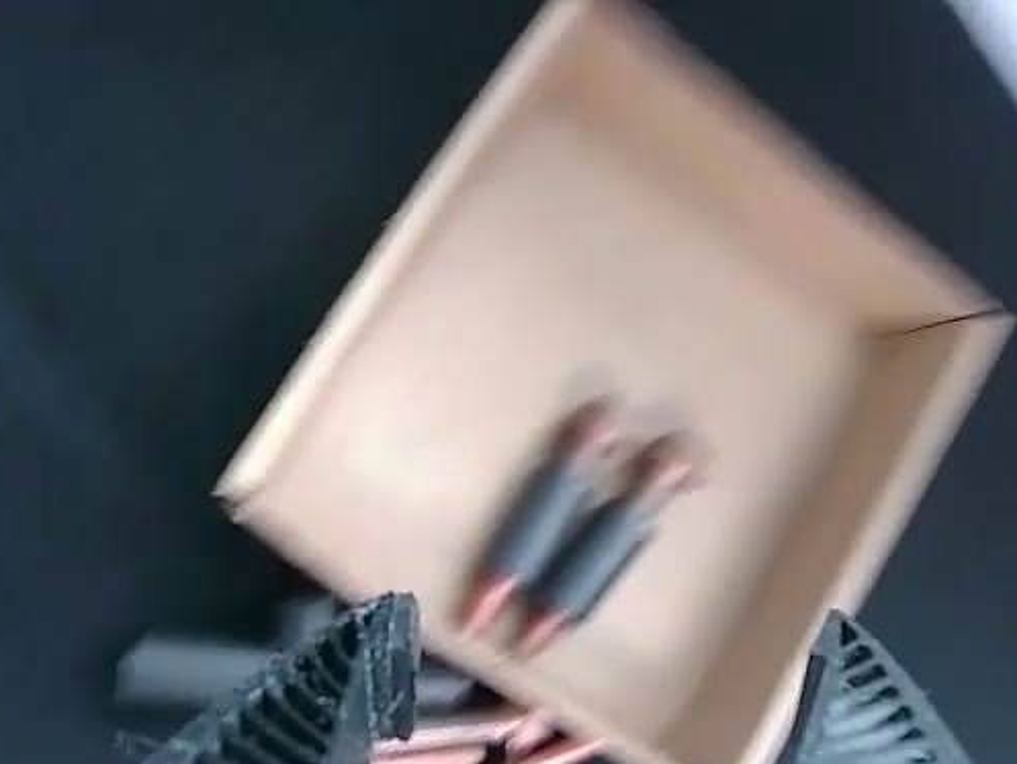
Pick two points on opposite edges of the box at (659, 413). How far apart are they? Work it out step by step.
Physical size: about 15.9 cm
Edges: (387, 234), (883, 560)
Size in pixels = sqrt((883 - 387)^2 + (560 - 234)^2) = 594 px
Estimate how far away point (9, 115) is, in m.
0.25
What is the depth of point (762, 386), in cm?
28.5
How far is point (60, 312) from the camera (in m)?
0.26
